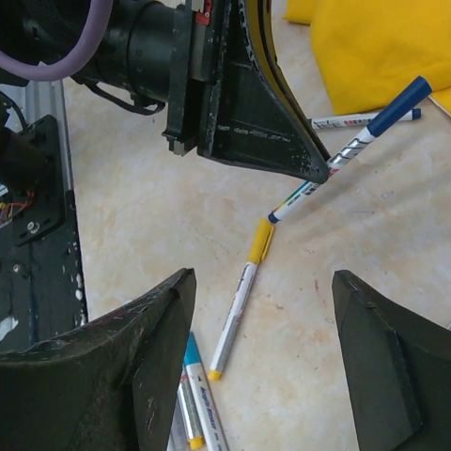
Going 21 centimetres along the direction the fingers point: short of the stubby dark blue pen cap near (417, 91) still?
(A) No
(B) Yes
A
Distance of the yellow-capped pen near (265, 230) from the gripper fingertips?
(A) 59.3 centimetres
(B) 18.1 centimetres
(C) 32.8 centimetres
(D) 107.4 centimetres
B
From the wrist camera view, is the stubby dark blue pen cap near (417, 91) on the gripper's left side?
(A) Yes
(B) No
B
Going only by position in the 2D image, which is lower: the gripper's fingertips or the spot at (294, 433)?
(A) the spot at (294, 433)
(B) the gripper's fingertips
A
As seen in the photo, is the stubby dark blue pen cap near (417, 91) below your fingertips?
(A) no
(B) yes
A
